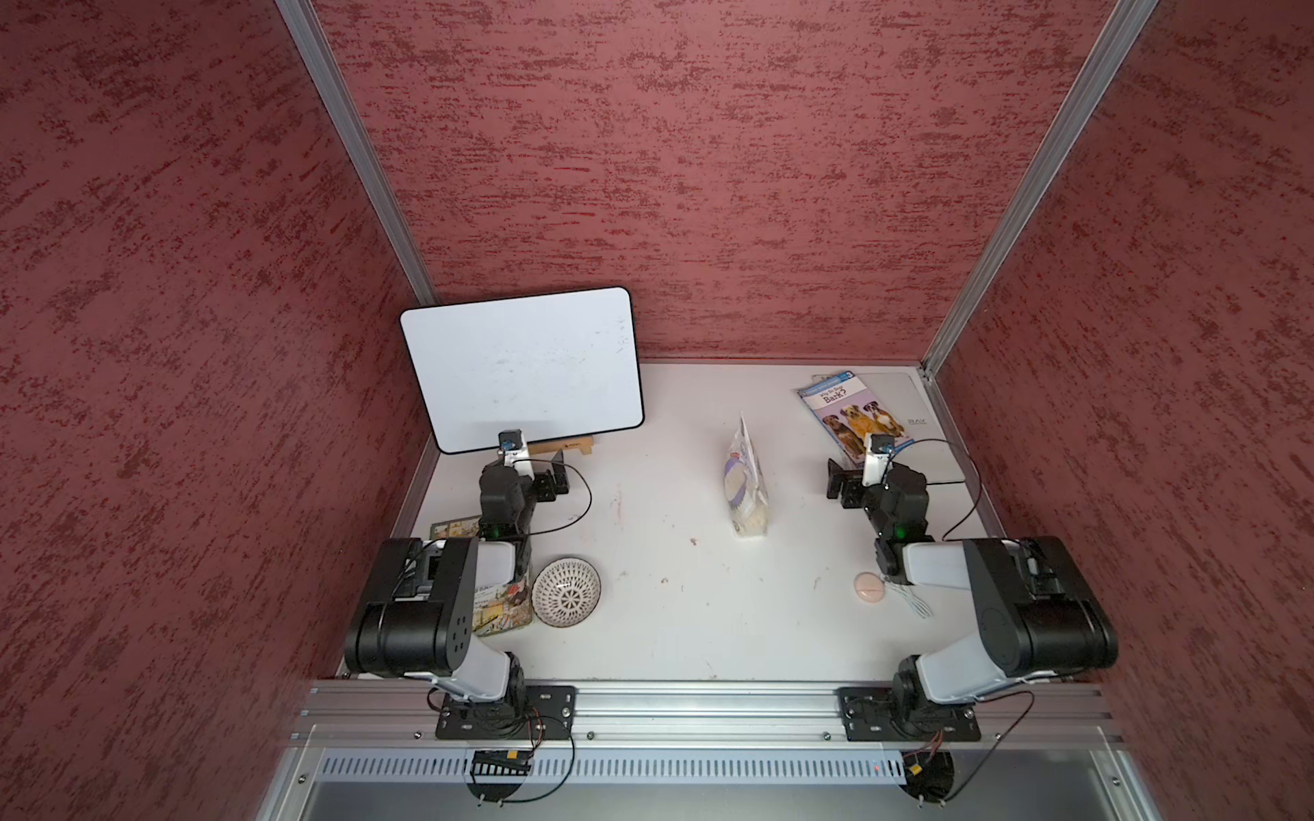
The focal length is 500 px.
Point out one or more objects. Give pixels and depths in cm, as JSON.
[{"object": "oats bag white purple", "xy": [746, 498], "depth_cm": 86.8}, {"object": "pink round case", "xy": [869, 586], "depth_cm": 87.2}]
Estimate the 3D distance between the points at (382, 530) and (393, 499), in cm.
6.6
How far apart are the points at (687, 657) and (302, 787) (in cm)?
57.0
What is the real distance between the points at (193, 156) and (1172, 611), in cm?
136.0
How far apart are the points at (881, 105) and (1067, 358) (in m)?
0.535
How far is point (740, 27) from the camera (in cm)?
73.1
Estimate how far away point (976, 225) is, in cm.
98.7
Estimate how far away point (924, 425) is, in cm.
112.1
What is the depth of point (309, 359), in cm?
76.3
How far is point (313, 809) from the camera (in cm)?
69.2
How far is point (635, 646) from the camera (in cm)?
82.4
